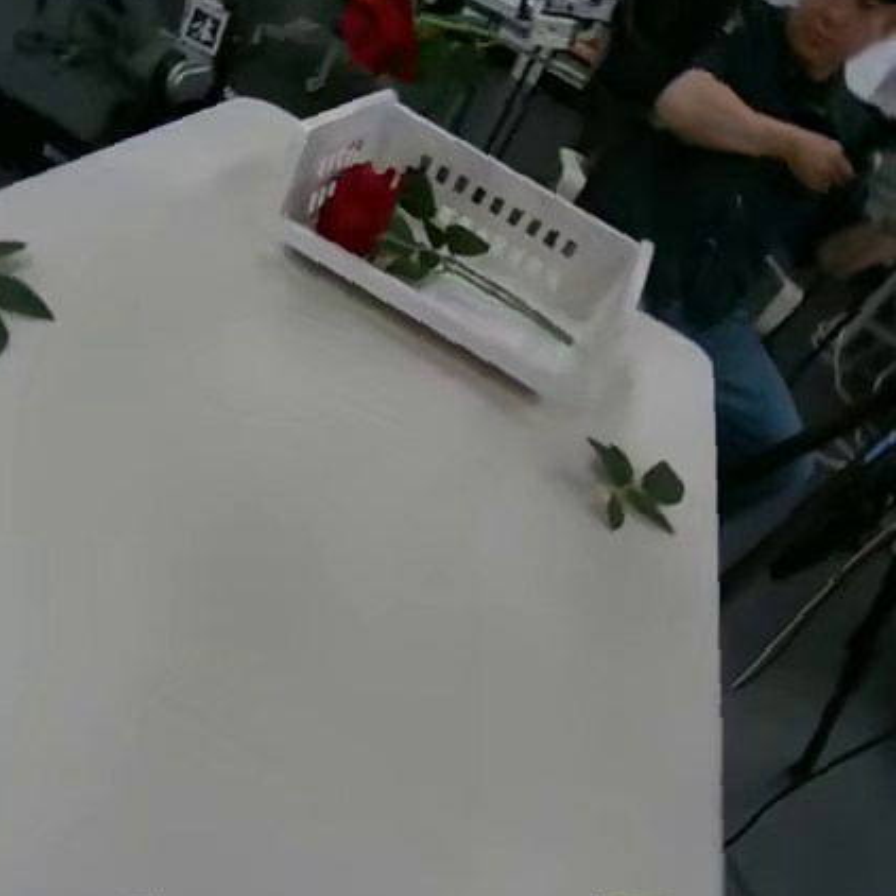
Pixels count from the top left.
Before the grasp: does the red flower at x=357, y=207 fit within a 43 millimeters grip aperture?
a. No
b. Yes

a

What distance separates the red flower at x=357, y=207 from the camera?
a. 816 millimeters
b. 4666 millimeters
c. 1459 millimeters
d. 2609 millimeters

a

